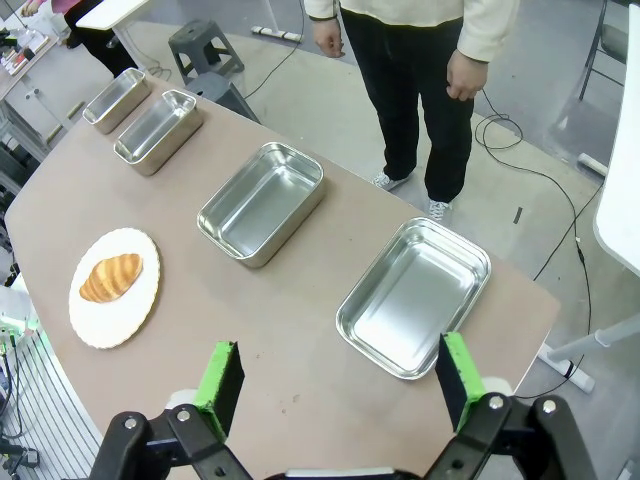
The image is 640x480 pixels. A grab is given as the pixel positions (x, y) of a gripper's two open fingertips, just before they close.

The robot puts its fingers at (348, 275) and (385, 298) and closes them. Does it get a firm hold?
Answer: Yes

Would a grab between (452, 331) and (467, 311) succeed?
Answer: No

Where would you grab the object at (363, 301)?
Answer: [[370, 249], [400, 275]]

